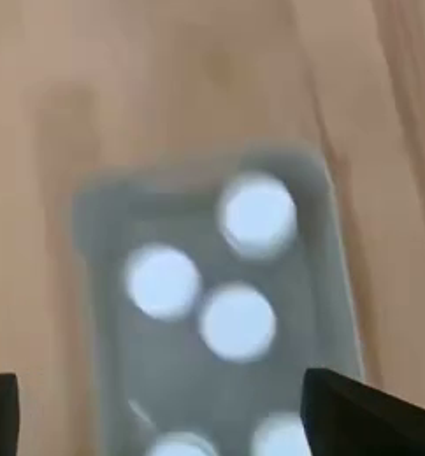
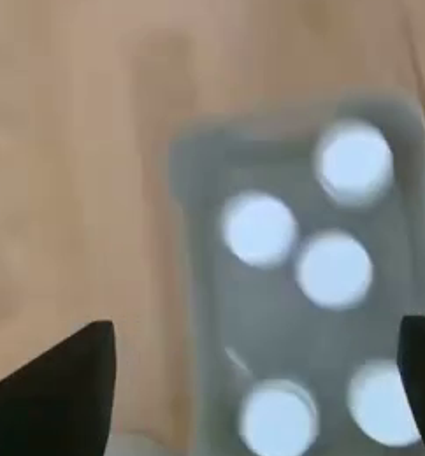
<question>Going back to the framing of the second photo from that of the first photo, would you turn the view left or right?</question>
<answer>Left.</answer>
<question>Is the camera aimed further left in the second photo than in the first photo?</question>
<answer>Yes.</answer>
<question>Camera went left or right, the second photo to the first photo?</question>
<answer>Right.</answer>
